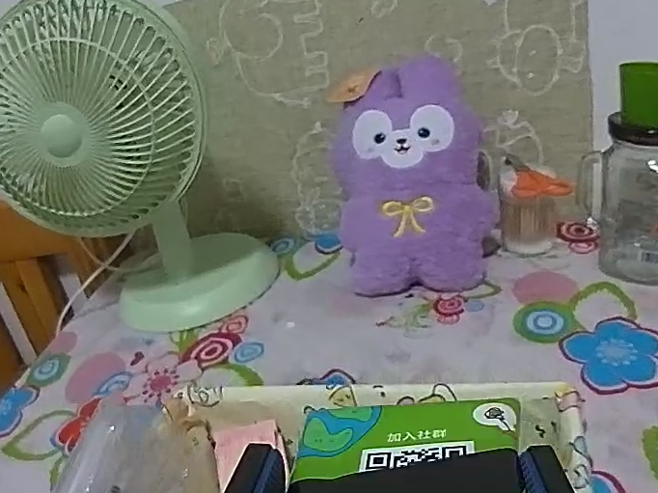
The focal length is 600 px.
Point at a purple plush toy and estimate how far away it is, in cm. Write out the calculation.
Pixel: (416, 221)
Endpoints: (340, 183), (476, 171)
Apparent span = sqrt((476 - 340)^2 + (183 - 171)^2) = 137 px
Actual span ≈ 12.3 cm
Distance = focal length * actual span / apparent span = 600 * 12.3 / 137 = 53.9 cm
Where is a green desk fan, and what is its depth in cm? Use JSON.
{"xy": [84, 103], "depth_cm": 37.6}
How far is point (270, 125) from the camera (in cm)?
61.1
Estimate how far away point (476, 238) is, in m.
0.52
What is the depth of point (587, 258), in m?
0.55
